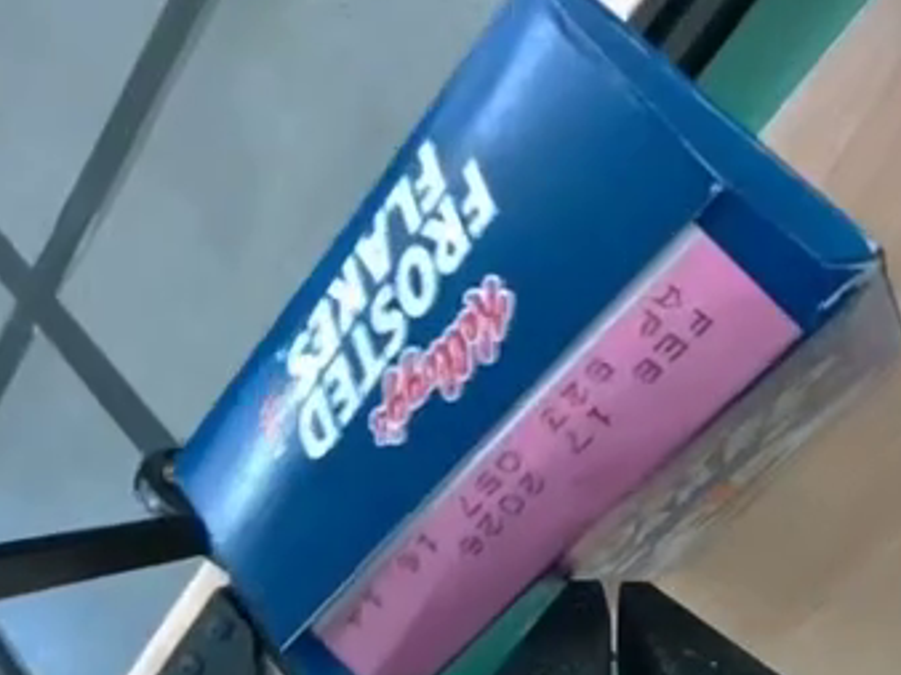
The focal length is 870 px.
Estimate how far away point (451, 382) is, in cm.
8.3
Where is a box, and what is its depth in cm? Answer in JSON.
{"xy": [582, 284], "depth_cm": 7.6}
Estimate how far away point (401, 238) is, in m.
0.084
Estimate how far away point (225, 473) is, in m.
0.099
